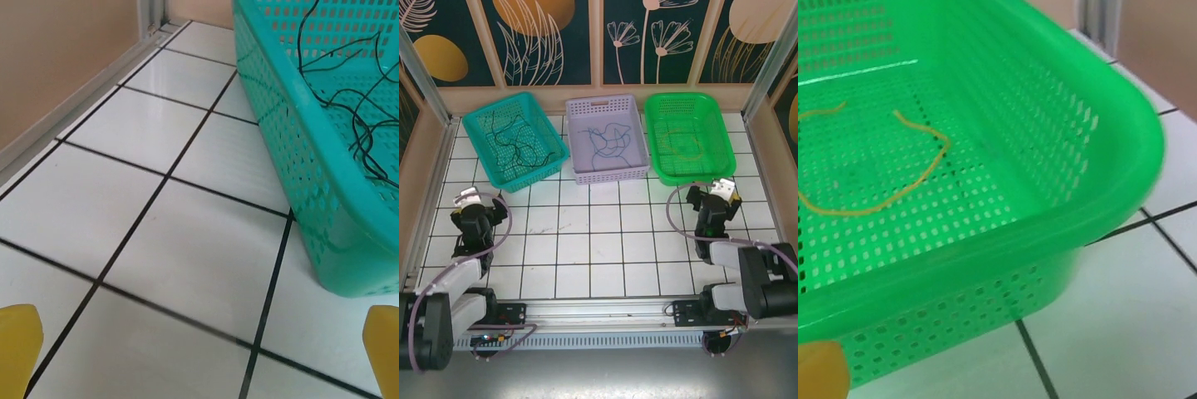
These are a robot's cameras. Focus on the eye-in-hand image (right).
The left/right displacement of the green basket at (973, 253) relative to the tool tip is 2.4 cm to the left.
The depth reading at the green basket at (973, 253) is 12.5 cm.
